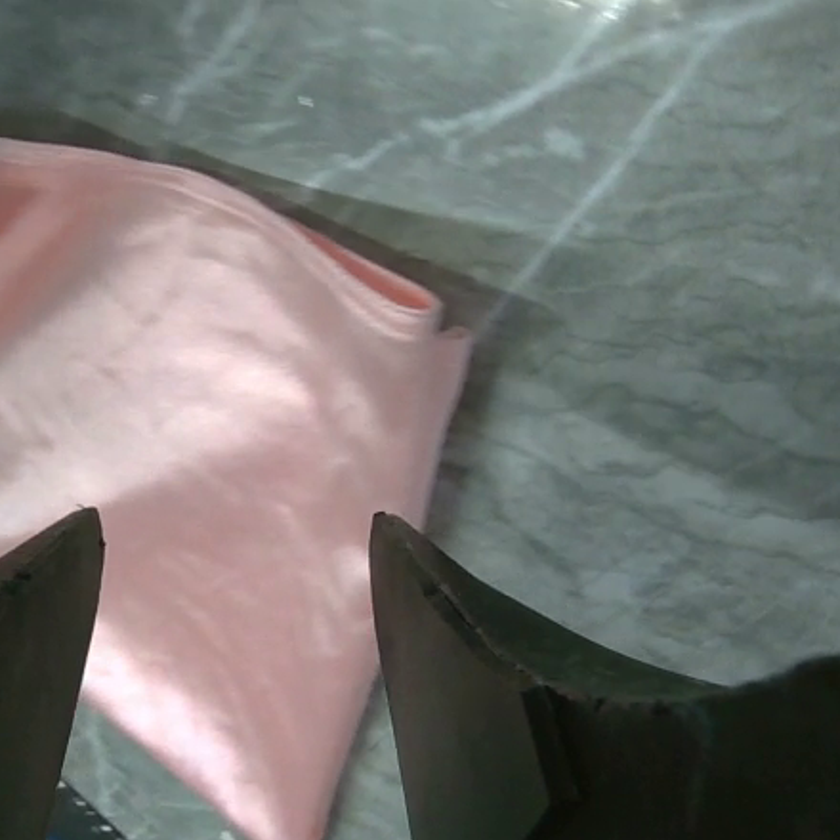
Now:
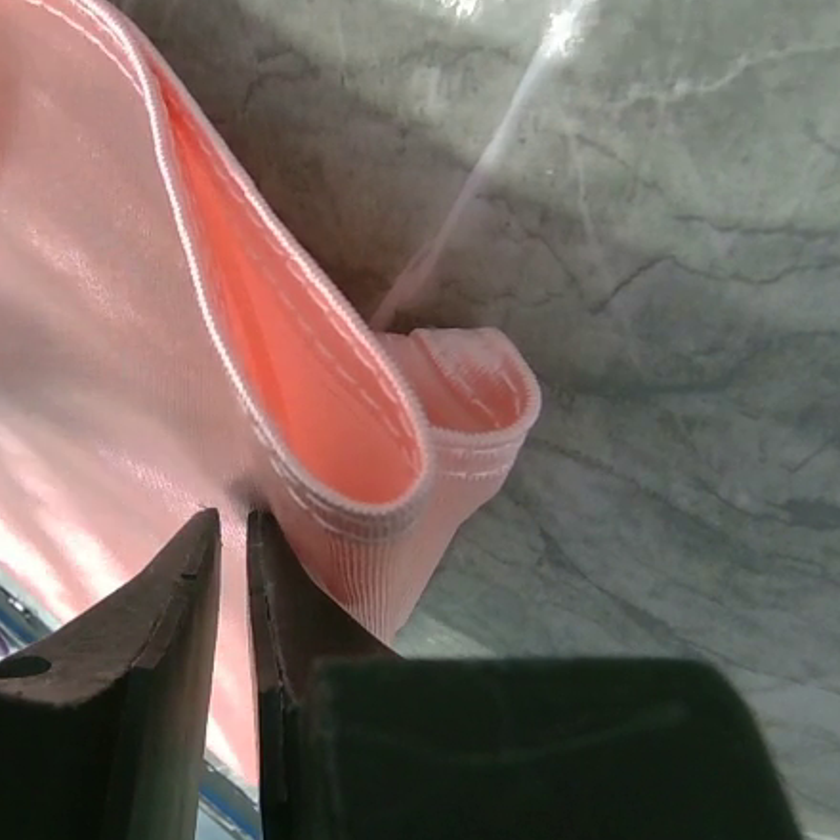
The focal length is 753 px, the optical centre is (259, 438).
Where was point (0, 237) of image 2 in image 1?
[179, 320]
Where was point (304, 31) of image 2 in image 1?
[430, 245]
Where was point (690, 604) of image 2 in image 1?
[562, 531]
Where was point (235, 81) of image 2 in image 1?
[388, 259]
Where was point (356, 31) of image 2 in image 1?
[453, 250]
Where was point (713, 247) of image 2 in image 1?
[580, 348]
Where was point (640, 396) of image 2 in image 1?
[548, 414]
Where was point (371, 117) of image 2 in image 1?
[451, 283]
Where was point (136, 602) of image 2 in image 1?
on the gripper
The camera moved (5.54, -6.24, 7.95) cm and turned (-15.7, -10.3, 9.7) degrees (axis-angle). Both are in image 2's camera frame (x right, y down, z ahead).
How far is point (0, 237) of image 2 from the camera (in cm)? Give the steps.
Same point in image 1: (179, 320)
Lens distortion: small
With the camera's turn undone = (179, 320) rotated by (15.7, 10.3, -9.7) degrees = (275, 100)
Disparity in x = 275 - 0 = 275 px
Pixels from centre = 275 - 259 = 16 px
Depth = (focal length * move right - pixels from centre * move ahead) / disparity = (753 * 5.54 - 16 * 7.95) / 275 = (4171.62 - 127.2) / 275 = 4044.42 / 275 = 14.7 cm
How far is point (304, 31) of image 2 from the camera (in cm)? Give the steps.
Same point in image 1: (430, 245)
Lens distortion: small
With the camera's turn undone = (430, 245) rotated by (15.7, 10.3, -9.7) degrees = (551, -64)
Disparity in x = 551 - 304 = 247 px
Pixels from centre = 551 - 259 = 292 px
Depth = (focal length * move right - pixels from centre * move ahead) / disparity = (753 * 5.54 - 292 * 7.95) / 247 = (4171.62 - 2321.4) / 247 = 1850.22 / 247 = 7.5 cm
